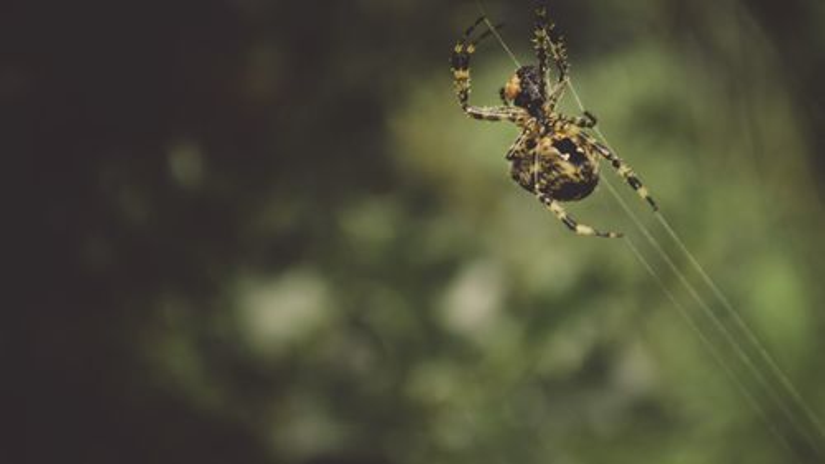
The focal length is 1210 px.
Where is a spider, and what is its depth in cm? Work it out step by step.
Pixel: (543, 127)
Opposite edges: (476, 20), (614, 236)
Size in pixels = sqrt((614 - 476)^2 + (236 - 20)^2) = 256 px
Physical size ≈ 2.4 cm
Depth = focal length * physical size / size in pixels = 1210 * 2.4 / 256 = 11.3 cm
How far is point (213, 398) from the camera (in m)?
0.15
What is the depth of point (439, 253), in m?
0.15
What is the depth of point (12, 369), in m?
0.14
